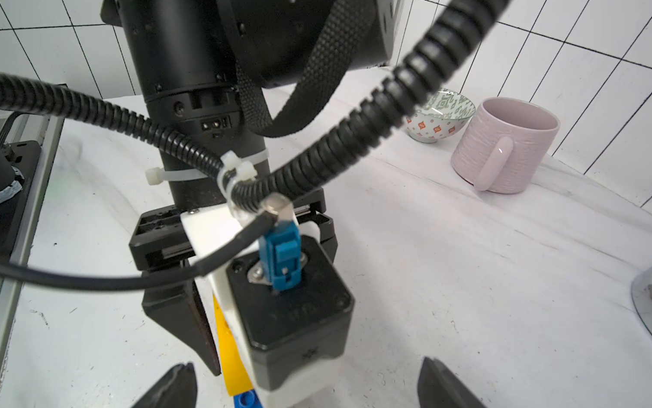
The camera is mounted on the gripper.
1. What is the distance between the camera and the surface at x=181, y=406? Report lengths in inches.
Around 3.2 inches.
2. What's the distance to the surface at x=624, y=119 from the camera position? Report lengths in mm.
Close to 433 millimetres.
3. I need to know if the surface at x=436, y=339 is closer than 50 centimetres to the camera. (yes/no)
yes
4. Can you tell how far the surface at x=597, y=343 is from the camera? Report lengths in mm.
Close to 272 millimetres.
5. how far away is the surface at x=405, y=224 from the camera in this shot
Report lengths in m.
The depth is 0.351 metres.
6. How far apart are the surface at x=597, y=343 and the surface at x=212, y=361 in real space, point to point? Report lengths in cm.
roughly 32.5 centimetres
